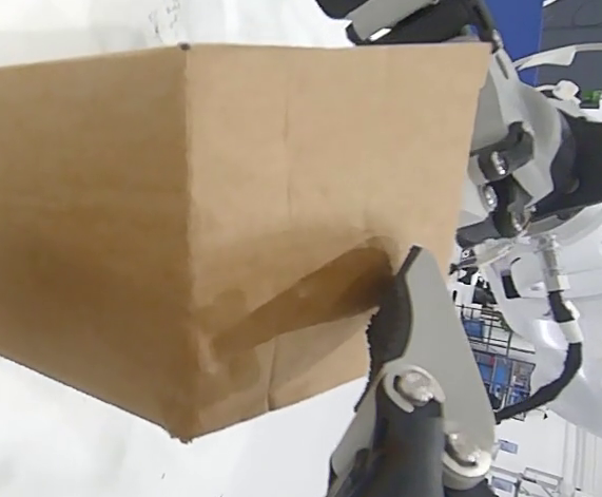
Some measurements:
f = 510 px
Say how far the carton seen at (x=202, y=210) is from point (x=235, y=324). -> 2.6 cm
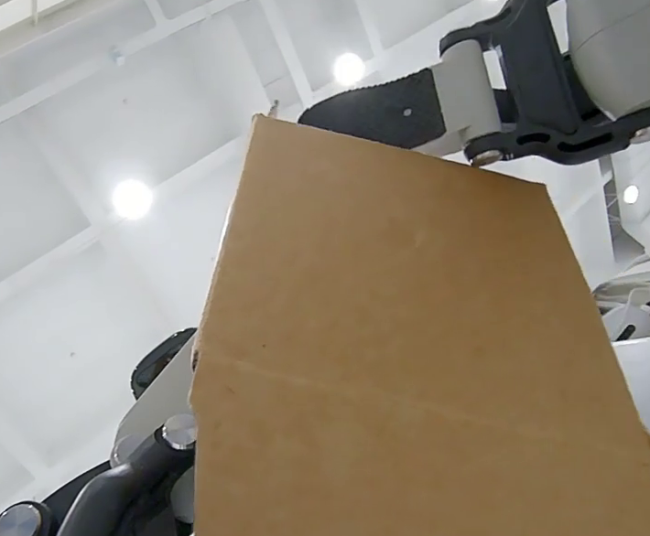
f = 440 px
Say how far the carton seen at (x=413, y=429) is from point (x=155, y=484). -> 4.5 cm
